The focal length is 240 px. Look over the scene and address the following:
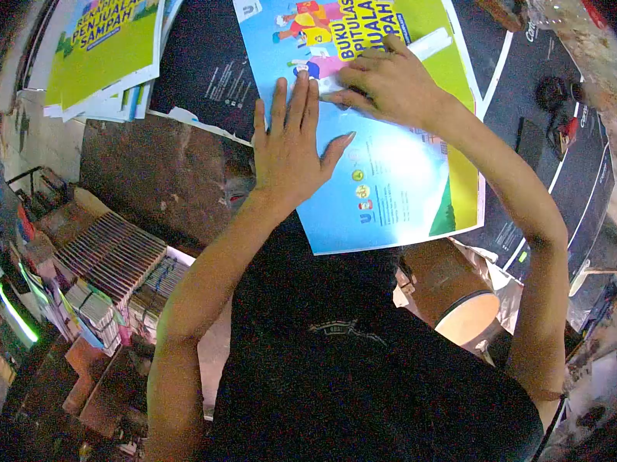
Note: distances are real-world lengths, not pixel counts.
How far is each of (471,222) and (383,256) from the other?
7.01 inches

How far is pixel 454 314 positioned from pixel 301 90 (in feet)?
3.219

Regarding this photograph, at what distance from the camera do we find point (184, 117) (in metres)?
0.279

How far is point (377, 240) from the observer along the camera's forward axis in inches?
14.76

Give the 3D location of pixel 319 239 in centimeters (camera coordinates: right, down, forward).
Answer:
(1.7, 1.4, 38.5)

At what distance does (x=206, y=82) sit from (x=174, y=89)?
0.055m

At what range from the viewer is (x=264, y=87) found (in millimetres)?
263

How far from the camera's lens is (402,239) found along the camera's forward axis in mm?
370

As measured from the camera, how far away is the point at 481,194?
321mm

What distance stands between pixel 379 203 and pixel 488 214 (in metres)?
0.223

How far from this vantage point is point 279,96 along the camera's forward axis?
0.855 ft

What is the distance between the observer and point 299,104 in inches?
10.42

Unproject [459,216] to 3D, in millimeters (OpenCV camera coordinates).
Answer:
(255, -24, 340)

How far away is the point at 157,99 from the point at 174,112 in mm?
43

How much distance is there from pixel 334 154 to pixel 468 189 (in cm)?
22.8

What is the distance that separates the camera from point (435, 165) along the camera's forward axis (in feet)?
0.997

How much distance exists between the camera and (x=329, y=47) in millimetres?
237

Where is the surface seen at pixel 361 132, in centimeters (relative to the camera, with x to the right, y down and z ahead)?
(7.1, -13.2, 29.2)
